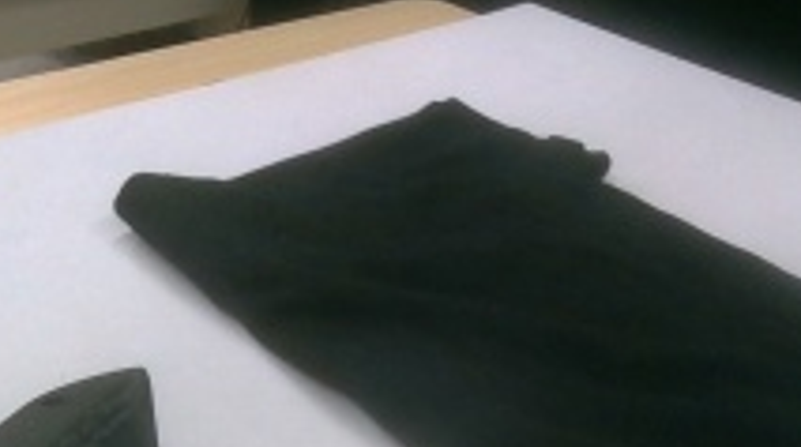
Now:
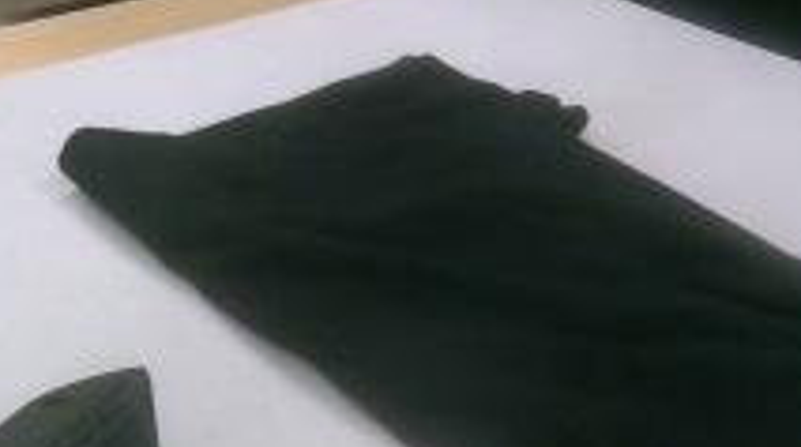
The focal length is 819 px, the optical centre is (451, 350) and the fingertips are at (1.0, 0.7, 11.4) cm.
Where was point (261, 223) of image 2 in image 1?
[304, 266]
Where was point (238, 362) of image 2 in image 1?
[287, 401]
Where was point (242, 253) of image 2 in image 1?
[288, 295]
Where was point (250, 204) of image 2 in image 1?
[294, 248]
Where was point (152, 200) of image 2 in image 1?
[203, 244]
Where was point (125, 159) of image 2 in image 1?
[178, 203]
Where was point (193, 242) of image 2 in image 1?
[242, 284]
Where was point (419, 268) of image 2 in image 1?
[452, 310]
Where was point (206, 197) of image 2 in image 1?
[253, 241]
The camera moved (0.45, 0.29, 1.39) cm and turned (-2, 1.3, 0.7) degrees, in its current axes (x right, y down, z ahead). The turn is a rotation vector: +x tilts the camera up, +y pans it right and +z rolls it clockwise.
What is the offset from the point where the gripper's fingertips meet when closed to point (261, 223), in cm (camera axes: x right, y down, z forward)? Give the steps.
Match in image 1: (304, 266)
Lens distortion: small
With the camera's turn undone = (304, 266) rotated by (2, -1.3, -0.7) degrees = (283, 238)
Disparity in x = 283 - 261 = 22 px
Pixels from centre = 283 - 451 = -168 px
Depth = (focal length * move right - pixels from centre * move ahead) / disparity = (819 * 0.45 - (-168) * 1.39) / 22 = (368.55 - (-233.52)) / 22 = 602.07 / 22 = 27.4 cm
Right of the camera = (x - centre x) * depth / focal length = (261 - 451) * 27.4 / 819 = -6.4 cm
Down from the camera = (y - centre y) * depth / focal length = (223 - 350) * 27.4 / 819 = -4.2 cm
From the fingertips = (right, down, depth) - fingertips = (-6.4, -4.2, 27.4) - (1.0, 0.7, 11.4) = (-7.4, -4.9, 16.0) cm
Between the fingers? no
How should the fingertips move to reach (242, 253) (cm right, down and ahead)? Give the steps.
Match in image 1: (288, 295)
Lens distortion: small
With the camera's turn undone = (288, 295) rotated by (2, -1.3, -0.7) degrees = (267, 268)
Disparity in x = 267 - 242 = 25 px
Pixels from centre = 267 - 451 = -184 px
Depth = (focal length * move right - pixels from centre * move ahead) / disparity = (819 * 0.45 - (-184) * 1.39) / 25 = (368.55 - (-255.76)) / 25 = 624.31 / 25 = 25.0 cm
Right of the camera = (x - centre x) * depth / focal length = (242 - 451) * 25.0 / 819 = -6.4 cm
Down from the camera = (y - centre y) * depth / focal length = (253 - 350) * 25.0 / 819 = -3.0 cm
From the fingertips = (right, down, depth) - fingertips = (-6.4, -3.0, 25.0) - (1.0, 0.7, 11.4) = (-7.4, -3.7, 13.6) cm
Between the fingers? no
